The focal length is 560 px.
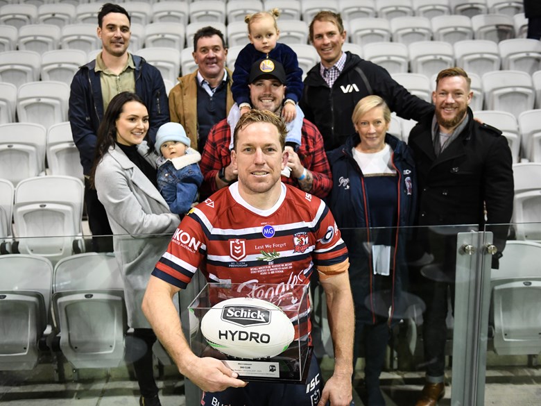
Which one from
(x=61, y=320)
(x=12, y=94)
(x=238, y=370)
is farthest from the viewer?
(x=12, y=94)

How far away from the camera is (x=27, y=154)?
437cm

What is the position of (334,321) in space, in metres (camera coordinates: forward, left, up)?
(2.09, -0.24, -0.44)

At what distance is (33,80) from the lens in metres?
5.73

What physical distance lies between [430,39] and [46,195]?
480cm

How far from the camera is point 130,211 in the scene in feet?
8.40

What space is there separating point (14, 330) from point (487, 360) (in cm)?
225

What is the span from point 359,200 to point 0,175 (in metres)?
2.98

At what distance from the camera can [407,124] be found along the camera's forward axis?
15.0ft

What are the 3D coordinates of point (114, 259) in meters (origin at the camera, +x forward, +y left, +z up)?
(2.49, 0.70, -0.25)

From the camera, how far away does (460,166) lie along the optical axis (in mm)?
2909

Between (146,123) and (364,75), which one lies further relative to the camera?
(364,75)

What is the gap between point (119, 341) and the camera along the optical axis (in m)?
2.62

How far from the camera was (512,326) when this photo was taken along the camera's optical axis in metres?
2.73

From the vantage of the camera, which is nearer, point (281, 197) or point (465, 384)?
point (281, 197)

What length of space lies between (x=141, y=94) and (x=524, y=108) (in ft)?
12.0

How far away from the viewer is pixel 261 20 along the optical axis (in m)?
3.20

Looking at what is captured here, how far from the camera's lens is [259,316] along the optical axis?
1763mm

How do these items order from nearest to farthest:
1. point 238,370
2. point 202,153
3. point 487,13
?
point 238,370
point 202,153
point 487,13

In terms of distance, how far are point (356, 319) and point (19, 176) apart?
3.02 m

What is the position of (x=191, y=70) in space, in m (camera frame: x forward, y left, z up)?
(5.62, 0.79, 1.33)

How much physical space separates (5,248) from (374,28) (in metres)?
5.26

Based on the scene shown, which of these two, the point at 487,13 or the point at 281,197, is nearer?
the point at 281,197
